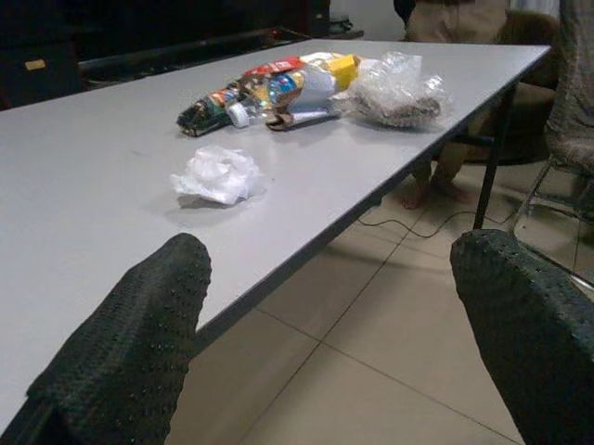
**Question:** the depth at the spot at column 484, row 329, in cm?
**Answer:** About 8.7 centimetres.

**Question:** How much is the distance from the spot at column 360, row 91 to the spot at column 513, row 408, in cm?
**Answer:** About 42.6 centimetres.

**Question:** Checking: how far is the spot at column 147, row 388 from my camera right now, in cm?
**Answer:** About 6.4 centimetres.

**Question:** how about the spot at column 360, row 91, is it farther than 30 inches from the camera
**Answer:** No.

